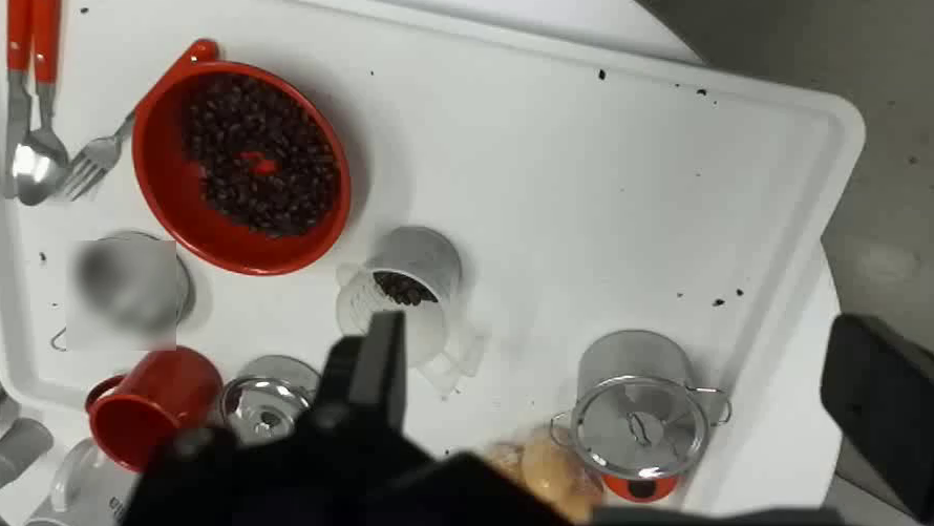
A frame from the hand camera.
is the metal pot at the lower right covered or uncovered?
it's covered with a metal lid.
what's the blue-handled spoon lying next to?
the spoon's handle is red-orange, and it's next to a knife
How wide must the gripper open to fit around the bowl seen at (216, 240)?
Just about 167 mm.
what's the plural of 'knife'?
knives
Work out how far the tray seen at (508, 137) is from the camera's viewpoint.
Approximately 560 mm.
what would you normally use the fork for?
it's for picking up and eating food.
